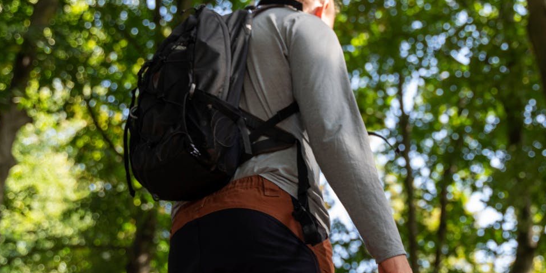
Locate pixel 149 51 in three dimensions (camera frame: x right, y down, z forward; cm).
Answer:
(-182, -125, 1239)

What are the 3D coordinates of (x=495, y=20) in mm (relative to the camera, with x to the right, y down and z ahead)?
(3572, -1866, 13160)

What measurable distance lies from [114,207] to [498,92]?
6.45 m

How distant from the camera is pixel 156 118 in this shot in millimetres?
2176

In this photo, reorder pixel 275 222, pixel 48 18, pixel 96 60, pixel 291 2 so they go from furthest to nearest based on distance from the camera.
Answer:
pixel 96 60, pixel 48 18, pixel 291 2, pixel 275 222

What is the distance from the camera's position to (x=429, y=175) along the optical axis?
14.3 meters

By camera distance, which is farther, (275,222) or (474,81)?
(474,81)

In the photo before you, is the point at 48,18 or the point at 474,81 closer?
the point at 48,18

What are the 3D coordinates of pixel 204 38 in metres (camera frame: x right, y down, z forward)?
(-0.18, -0.26, 2.21)

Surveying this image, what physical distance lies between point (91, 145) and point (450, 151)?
19.8 ft

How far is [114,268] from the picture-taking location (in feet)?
47.2

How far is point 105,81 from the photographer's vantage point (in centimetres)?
1282

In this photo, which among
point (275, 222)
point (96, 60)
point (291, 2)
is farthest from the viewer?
point (96, 60)

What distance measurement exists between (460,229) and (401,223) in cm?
107

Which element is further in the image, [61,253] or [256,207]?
[61,253]

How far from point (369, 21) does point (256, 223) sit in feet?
38.8

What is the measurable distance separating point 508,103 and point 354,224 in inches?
466

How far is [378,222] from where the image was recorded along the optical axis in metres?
2.03

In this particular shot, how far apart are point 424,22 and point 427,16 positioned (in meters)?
0.11

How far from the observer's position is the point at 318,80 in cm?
213

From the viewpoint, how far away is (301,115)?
2.15 metres

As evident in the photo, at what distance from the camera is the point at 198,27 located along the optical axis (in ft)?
7.39

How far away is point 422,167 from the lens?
1429cm
